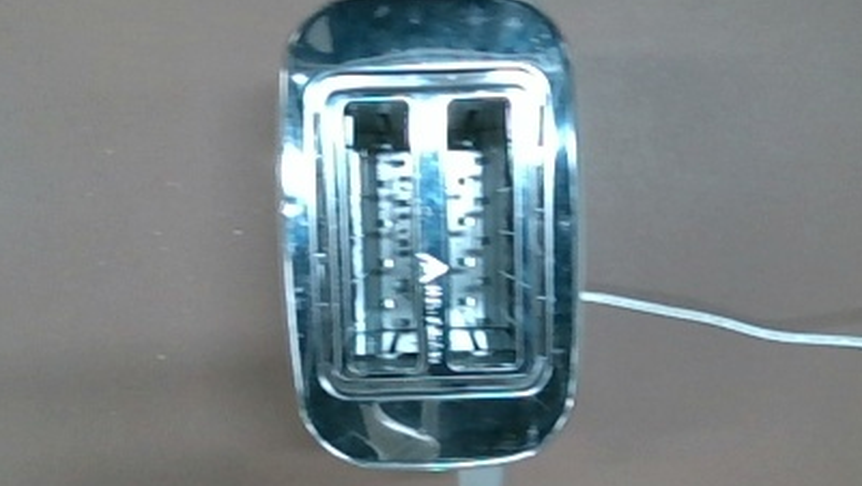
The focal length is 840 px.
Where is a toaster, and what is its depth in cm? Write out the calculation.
Pixel: (431, 229)
Edge pixels: (282, 240), (579, 240)
Apparent size = 579 − 282 = 297 px
Real size ≈ 15.2 cm
Depth = focal length × real size / apparent size = 840 × 15.2 / 297 = 43.0 cm
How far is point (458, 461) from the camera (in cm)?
43.8
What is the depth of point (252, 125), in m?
0.594
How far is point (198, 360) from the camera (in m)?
0.614
